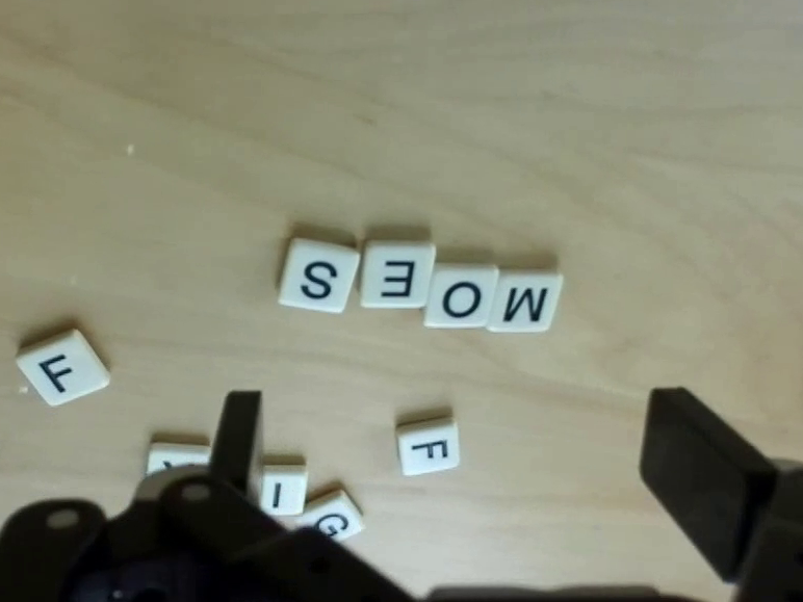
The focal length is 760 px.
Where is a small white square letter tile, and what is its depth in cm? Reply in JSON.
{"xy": [429, 439], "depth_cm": 23.9}
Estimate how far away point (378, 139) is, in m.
0.19
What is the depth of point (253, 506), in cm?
11.5
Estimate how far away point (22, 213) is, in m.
0.19
